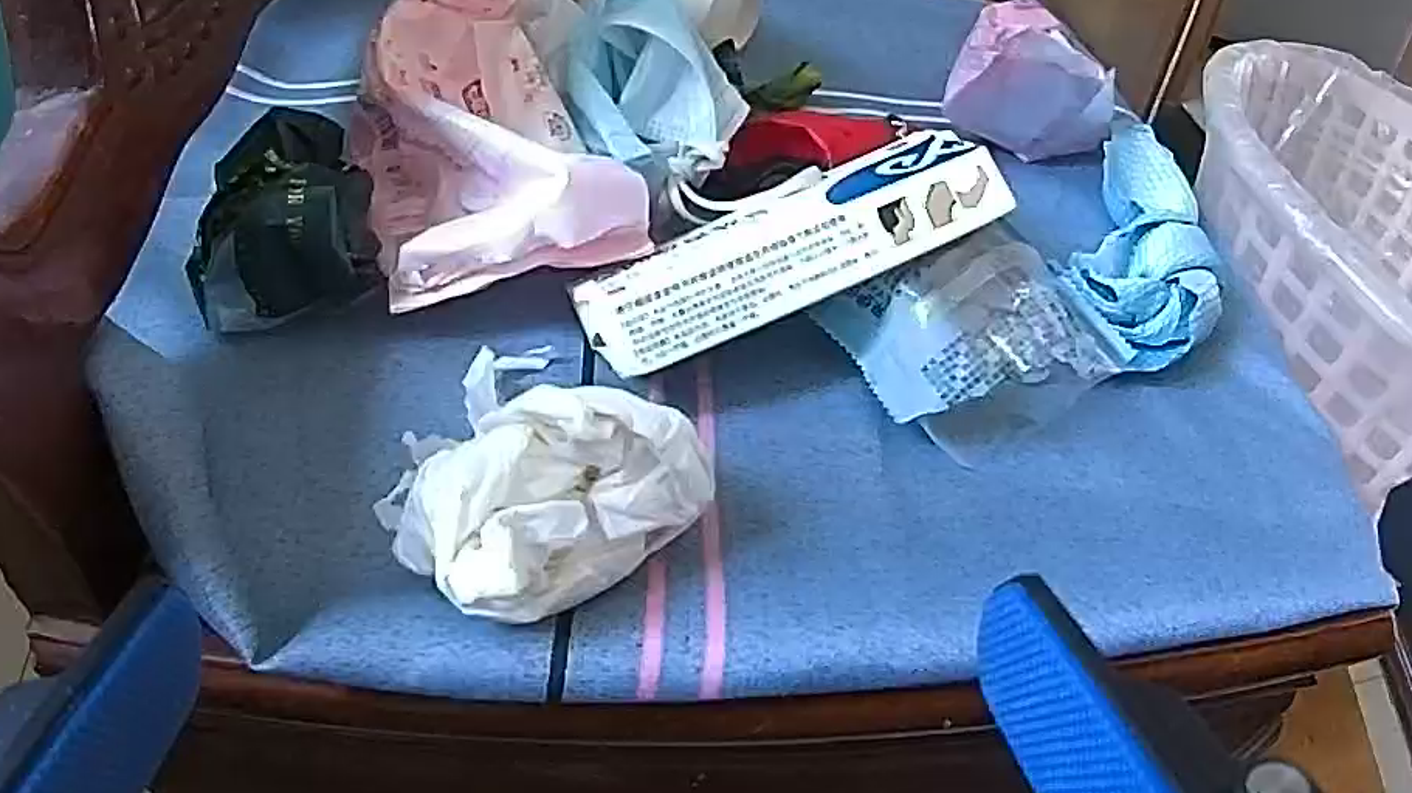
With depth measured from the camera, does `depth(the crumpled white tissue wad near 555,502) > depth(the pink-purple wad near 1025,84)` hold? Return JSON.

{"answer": "no"}

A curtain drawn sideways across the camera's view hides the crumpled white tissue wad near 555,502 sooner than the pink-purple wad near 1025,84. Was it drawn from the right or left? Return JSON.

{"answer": "left"}

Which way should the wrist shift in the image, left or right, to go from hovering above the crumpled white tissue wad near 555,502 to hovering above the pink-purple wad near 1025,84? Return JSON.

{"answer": "right"}

